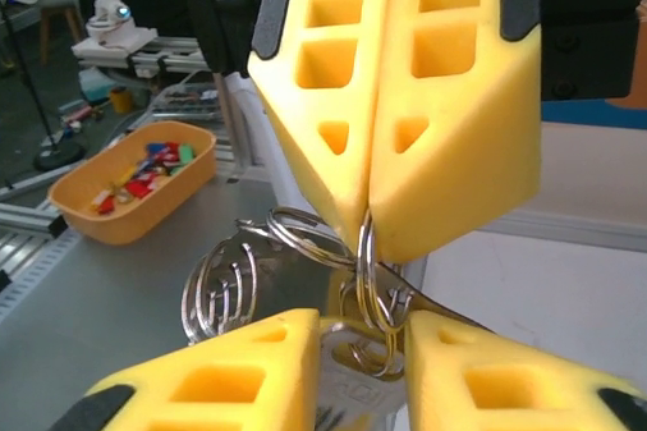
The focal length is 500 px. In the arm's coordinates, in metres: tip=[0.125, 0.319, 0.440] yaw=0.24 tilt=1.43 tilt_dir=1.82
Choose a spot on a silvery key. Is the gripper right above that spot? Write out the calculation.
Silvery key: pixel (353, 394)
Going straight down, the gripper lands at: (363, 333)
Offset right in the picture ≈ -0.002 m
Offset up in the picture ≈ -0.006 m
Picture right, in the arm's axes = (cos(yaw), sin(yaw)) = (cos(0.24), sin(0.24)) = (0.971, 0.238)
Picture up, in the arm's axes = (-sin(yaw), cos(yaw)) = (-0.238, 0.971)
Move = offset right × picture right + offset up × picture up = -0.002 × (0.971, 0.238) + (-0.006) × (-0.238, 0.971) = (-0.001, -0.006) m
Goal = tip + move = (0.125, 0.319) + (-0.001, -0.006) = (0.124, 0.313) m
Length of the move = √((-0.001)² + (-0.006)²) = 0.006 m
Lined up (within 0.02 m)? 0.006 < 0.02, so yes
